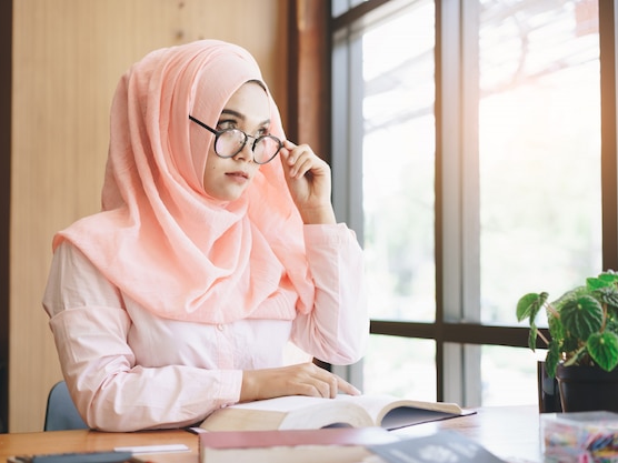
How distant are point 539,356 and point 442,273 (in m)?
0.47

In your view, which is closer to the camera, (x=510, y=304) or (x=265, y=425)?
(x=265, y=425)

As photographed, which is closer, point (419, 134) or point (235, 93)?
point (235, 93)

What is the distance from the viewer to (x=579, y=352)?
3.63 feet

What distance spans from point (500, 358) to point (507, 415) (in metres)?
1.06

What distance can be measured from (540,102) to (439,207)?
1.52 feet

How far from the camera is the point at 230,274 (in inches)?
65.4

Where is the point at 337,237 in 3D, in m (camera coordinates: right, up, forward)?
(0.06, -0.01, 1.80)

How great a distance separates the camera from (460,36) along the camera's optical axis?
2.65 m

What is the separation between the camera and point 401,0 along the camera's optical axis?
289 cm

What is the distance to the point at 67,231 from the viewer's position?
5.16 ft

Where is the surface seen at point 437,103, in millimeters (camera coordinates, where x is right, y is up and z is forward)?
(407, 405, 2657)

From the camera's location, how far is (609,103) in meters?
1.98

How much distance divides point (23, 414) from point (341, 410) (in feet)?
6.17

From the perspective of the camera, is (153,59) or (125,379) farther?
(153,59)

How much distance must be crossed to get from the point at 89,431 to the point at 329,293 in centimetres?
63

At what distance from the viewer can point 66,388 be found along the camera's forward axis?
1.76 meters

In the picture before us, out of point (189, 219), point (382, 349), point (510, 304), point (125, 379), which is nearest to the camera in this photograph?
point (125, 379)

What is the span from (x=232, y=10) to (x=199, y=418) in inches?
84.4

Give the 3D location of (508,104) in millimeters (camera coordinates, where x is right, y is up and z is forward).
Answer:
(584, 371, 2452)

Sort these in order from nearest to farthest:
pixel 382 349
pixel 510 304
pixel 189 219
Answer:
1. pixel 189 219
2. pixel 510 304
3. pixel 382 349

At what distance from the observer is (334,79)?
325 centimetres

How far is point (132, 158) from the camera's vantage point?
68.7 inches
